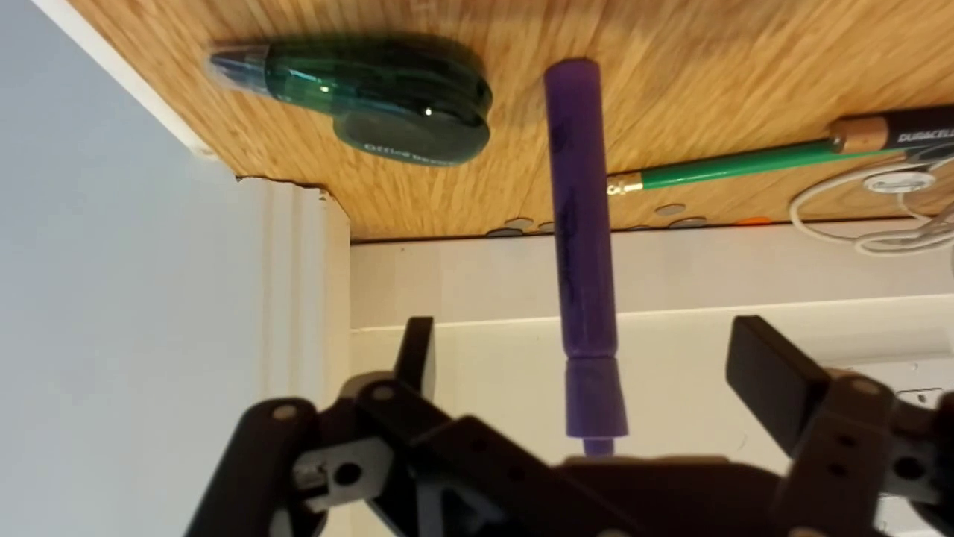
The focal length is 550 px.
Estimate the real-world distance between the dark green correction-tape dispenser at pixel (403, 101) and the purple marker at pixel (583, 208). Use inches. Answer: 2.4 in
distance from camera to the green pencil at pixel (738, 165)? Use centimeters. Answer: 24.7 cm
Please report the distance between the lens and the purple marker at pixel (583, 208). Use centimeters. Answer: 16.2 cm
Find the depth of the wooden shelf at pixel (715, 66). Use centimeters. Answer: 18.1 cm
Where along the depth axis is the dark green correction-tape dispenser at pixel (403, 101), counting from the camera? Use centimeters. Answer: 15.7 cm
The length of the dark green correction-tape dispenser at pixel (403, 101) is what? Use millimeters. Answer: 78 mm
